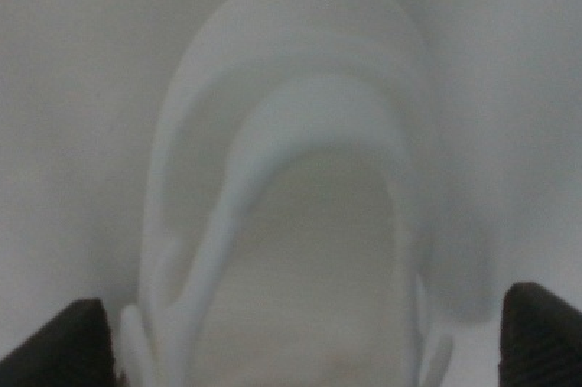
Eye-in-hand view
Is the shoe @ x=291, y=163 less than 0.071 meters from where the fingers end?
yes
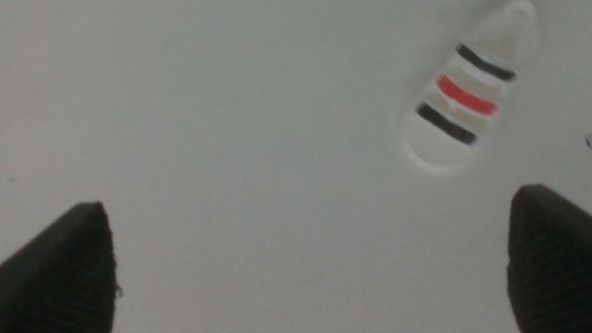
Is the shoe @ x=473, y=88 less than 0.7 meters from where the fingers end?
yes
